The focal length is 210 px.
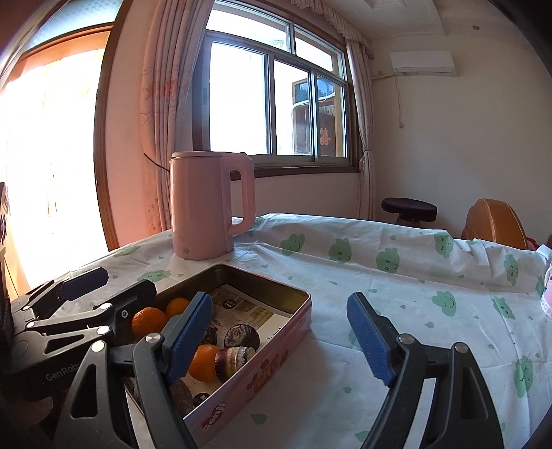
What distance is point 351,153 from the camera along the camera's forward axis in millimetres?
2103

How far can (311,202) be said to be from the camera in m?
1.758

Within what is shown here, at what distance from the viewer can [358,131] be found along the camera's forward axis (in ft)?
6.593

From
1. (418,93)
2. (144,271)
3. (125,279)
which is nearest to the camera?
(125,279)

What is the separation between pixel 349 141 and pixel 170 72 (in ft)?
6.222

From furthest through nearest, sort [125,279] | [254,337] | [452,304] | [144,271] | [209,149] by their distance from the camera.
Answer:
[209,149] > [144,271] > [125,279] > [452,304] > [254,337]

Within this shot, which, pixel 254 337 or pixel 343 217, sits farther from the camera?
pixel 343 217

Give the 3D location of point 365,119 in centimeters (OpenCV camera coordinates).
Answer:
(92.6, -125.8, 185.7)

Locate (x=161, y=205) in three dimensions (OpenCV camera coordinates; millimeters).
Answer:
(-539, -150, 867)

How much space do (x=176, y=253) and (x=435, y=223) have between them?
249.9 cm

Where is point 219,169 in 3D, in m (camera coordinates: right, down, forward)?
(-0.111, -0.130, 0.377)

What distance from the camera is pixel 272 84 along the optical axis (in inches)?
50.20

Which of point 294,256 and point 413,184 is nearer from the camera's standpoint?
point 294,256

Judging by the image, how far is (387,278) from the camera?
0.315 meters

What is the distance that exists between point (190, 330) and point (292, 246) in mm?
342

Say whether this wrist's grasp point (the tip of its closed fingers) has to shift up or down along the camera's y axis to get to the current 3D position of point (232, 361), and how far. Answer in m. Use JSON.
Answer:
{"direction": "down", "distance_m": 0.062}

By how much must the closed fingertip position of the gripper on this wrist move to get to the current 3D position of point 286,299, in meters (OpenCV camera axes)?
(0.008, 0.037, 0.116)

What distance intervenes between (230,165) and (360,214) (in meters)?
2.152

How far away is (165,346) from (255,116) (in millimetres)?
1550

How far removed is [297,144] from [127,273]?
165.5 cm

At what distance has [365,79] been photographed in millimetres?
1725

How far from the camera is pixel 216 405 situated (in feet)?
0.349

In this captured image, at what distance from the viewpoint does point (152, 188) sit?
2.774 feet

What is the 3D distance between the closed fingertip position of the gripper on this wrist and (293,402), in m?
0.104

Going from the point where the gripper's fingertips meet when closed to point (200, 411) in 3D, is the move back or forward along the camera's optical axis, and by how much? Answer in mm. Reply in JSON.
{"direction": "back", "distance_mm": 34}

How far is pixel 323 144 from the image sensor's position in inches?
74.48

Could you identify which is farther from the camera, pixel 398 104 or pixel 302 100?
pixel 398 104
